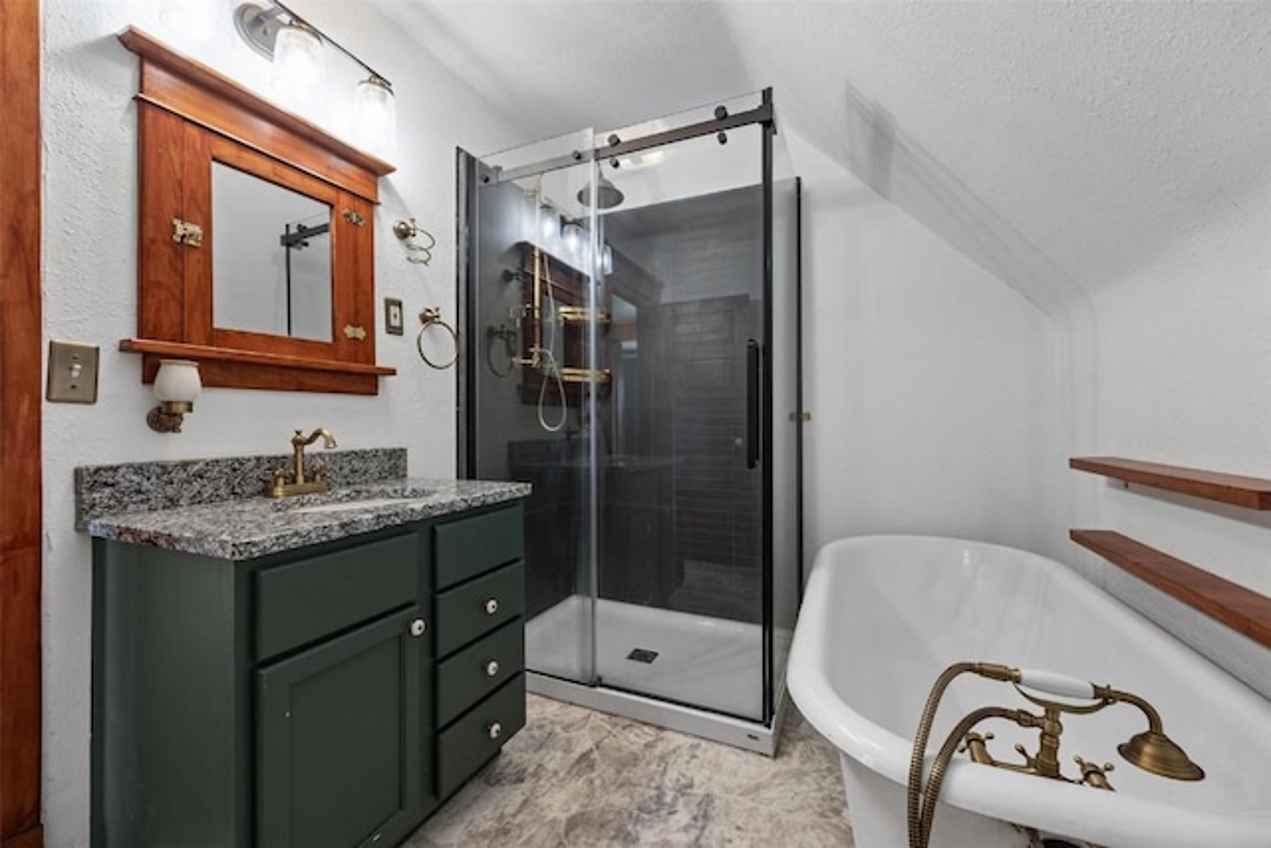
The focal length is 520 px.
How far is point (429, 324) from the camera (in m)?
1.977
